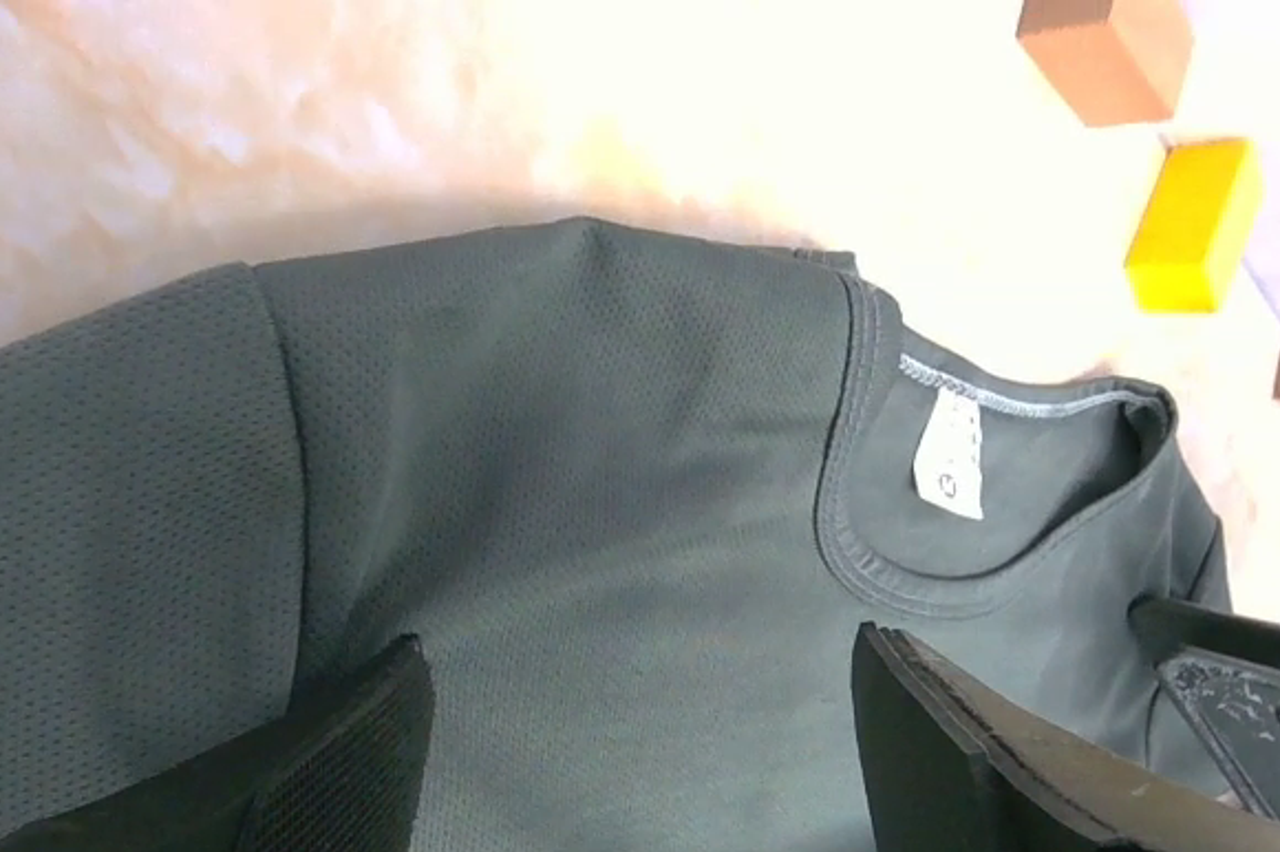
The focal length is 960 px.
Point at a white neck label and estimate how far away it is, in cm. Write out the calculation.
Position in the image: (950, 460)
Edge pixels: (948, 389), (948, 510)
Size in the image = 510 - 389 = 121 px
Real size ≈ 3.2 cm
Depth = focal length * real size / size in the image = 960 * 3.2 / 121 = 25.4 cm
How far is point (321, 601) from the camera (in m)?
0.136
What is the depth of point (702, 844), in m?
0.209
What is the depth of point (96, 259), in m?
0.115
